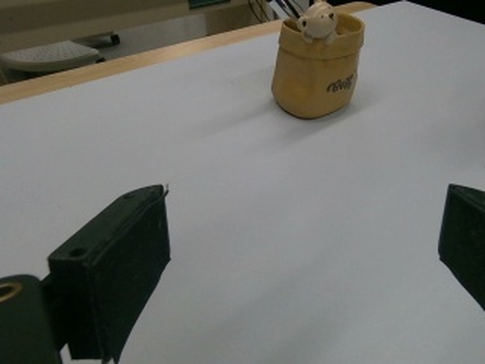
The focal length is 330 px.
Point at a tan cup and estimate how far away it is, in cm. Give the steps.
Position in the image: (316, 69)
Endpoints: (277, 58), (356, 71)
Span in the image = √((356 − 277)² + (71 − 58)²) = 80 px
Real span ≈ 7.5 cm
Depth = focal length × real span ÷ span in the image = 330 × 7.5 ÷ 80 = 30.9 cm
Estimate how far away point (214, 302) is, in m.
0.18
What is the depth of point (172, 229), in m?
0.22
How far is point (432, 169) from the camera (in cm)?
27.1
